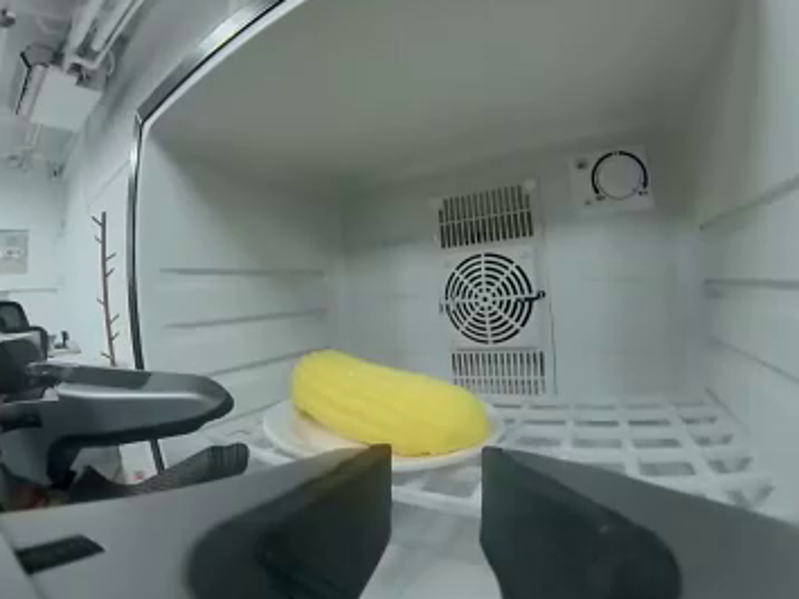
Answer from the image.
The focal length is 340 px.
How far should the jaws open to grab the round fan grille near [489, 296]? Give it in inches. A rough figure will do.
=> 3 in.
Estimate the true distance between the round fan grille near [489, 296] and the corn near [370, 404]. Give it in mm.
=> 159 mm.
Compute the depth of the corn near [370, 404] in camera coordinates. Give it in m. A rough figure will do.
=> 0.18 m.
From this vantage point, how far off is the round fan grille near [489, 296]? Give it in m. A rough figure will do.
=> 0.30 m.
